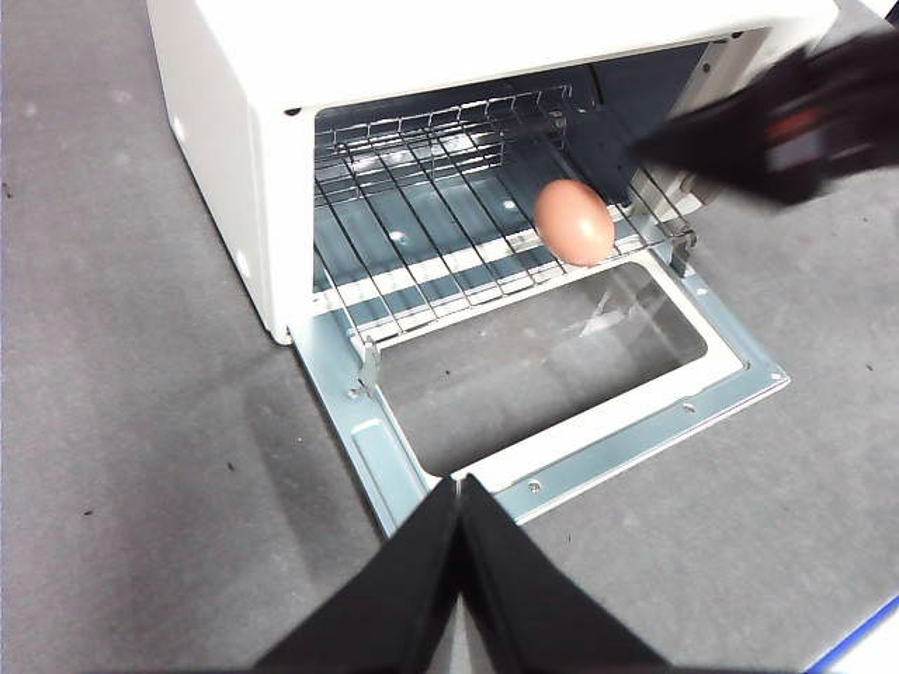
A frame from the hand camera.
finger alignment to the oven ... Left: 7.1cm; up: 3.3cm
L/R of the egg w.r.t. gripper ... Right
camera depth of the egg ... 40.5cm
